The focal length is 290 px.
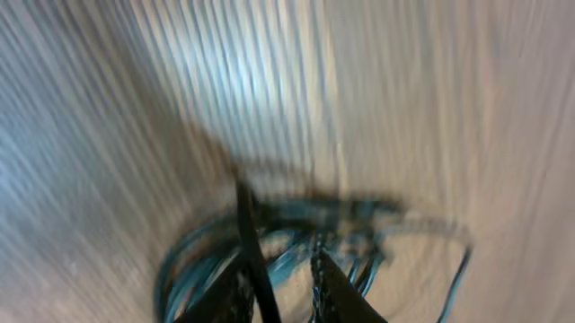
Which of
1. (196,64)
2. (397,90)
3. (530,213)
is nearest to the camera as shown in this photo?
(196,64)

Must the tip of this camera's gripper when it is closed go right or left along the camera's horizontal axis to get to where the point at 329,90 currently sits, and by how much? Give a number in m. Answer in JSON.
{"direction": "right", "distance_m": 0.020}

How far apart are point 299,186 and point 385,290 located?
137 mm

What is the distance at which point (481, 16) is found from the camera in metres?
0.16

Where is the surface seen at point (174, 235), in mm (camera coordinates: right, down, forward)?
(-53, 34, 135)

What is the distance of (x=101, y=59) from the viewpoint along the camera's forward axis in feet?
0.32

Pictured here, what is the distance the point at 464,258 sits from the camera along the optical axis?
0.27 meters

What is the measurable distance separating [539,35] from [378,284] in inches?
7.99

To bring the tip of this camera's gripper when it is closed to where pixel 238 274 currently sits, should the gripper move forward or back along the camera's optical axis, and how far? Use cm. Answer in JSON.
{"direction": "back", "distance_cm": 2.1}

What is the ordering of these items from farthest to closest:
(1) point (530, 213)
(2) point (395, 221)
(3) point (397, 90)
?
(1) point (530, 213) > (2) point (395, 221) > (3) point (397, 90)

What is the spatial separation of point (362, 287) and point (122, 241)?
16.0cm

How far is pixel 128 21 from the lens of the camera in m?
0.10

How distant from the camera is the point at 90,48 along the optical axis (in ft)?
0.31

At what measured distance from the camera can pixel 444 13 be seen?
0.15m

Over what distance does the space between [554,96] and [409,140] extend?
0.485 ft

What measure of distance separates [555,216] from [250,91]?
0.38 m

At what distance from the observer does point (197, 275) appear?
0.480 ft

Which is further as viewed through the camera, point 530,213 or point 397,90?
point 530,213

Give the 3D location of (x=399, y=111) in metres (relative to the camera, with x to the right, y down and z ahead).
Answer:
(0.062, -0.028, 0.162)

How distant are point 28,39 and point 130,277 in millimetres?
102

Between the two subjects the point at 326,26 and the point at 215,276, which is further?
the point at 215,276

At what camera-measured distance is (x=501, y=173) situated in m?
0.23

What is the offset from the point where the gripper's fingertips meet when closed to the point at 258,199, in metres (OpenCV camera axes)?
(-0.014, -0.015, 0.051)

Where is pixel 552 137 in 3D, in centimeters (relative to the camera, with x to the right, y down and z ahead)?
(22.6, -2.1, 24.7)

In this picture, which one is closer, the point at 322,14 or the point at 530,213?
the point at 322,14

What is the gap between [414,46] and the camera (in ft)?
0.49

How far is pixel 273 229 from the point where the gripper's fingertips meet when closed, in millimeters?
59
